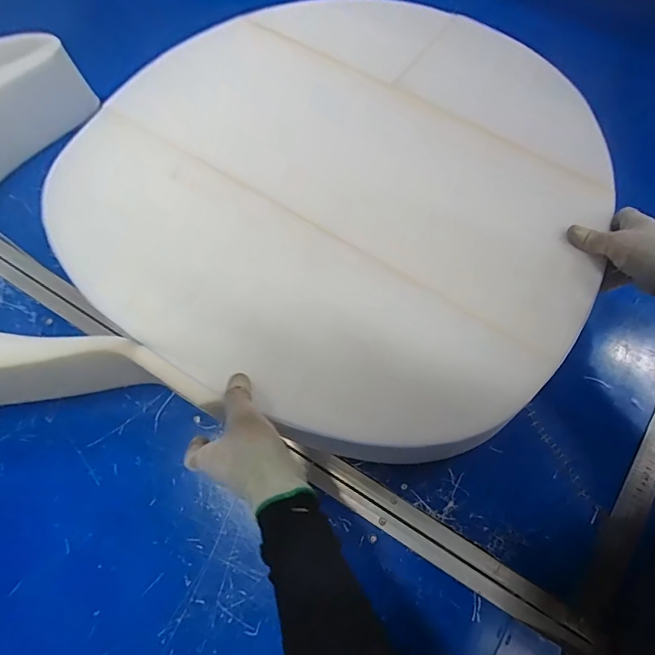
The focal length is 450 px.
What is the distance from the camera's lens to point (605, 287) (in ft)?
1.669

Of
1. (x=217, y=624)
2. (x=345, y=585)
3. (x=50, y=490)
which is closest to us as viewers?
(x=345, y=585)

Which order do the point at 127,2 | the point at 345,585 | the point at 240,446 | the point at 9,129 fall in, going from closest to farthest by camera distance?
the point at 345,585, the point at 240,446, the point at 9,129, the point at 127,2

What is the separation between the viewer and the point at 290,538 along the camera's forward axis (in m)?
0.362

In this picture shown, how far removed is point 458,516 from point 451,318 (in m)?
0.231

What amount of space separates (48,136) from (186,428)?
1.773 ft

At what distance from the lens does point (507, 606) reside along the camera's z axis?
0.433m

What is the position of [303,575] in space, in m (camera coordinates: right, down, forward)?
(-0.017, 0.201, 0.345)

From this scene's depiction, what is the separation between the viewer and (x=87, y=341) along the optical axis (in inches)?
20.78

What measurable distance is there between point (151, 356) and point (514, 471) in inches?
17.06

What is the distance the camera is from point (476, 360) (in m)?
0.482

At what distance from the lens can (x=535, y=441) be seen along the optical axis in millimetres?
502

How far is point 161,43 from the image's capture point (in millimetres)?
1290

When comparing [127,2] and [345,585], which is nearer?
[345,585]

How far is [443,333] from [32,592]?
545 millimetres

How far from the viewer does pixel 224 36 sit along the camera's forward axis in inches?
27.54

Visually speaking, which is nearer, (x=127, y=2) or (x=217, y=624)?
(x=217, y=624)

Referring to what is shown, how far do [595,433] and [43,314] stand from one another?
29.56 inches

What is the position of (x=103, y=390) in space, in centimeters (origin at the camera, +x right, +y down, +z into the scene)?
(-27.6, 8.7, 61.4)

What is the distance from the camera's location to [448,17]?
712 millimetres

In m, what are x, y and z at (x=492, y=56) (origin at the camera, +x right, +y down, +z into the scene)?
(0.266, -0.416, 0.712)

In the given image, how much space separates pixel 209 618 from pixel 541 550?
375mm

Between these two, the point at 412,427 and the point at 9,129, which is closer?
the point at 412,427
